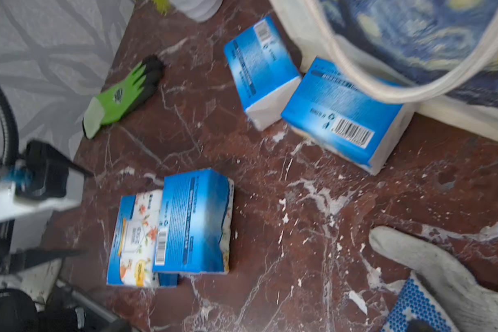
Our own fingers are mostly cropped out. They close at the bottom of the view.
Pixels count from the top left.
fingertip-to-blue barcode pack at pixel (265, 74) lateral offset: 4 millimeters left.
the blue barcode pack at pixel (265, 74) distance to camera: 392 millimeters.
